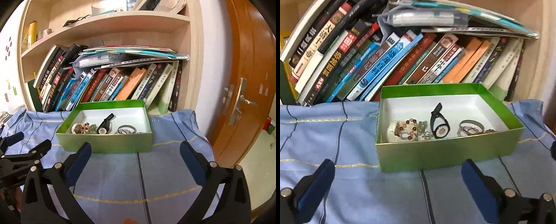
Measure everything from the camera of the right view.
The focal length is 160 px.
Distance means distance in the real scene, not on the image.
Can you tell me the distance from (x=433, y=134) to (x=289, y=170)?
32.2 centimetres

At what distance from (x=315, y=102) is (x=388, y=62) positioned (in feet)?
0.738

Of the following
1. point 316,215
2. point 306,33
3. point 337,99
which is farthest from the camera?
point 337,99

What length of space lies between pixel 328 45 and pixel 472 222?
1.488ft

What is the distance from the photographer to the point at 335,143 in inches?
12.13

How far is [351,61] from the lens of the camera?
328 millimetres

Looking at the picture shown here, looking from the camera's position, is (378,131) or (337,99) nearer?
(378,131)

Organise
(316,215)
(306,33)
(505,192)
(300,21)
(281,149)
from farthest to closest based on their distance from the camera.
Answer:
(306,33), (281,149), (300,21), (316,215), (505,192)

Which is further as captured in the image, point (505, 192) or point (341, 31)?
point (341, 31)

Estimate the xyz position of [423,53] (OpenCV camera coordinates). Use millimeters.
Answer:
(16, -144, 367)

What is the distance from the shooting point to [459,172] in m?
0.261

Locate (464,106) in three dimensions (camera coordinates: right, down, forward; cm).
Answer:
(13.6, -1.6, 44.5)

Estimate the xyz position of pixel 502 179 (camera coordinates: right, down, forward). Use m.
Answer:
(0.164, 0.124, 0.243)

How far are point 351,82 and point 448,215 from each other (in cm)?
38.4

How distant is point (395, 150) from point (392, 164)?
35 mm

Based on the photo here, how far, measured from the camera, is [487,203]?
2.77 inches

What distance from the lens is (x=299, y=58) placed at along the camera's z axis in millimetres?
313

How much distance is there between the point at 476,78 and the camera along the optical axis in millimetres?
420

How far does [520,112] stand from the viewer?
421mm

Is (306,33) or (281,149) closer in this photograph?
(281,149)

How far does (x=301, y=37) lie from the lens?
281 mm

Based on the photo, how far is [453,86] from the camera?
41.3 centimetres

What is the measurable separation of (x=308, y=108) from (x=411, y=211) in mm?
352
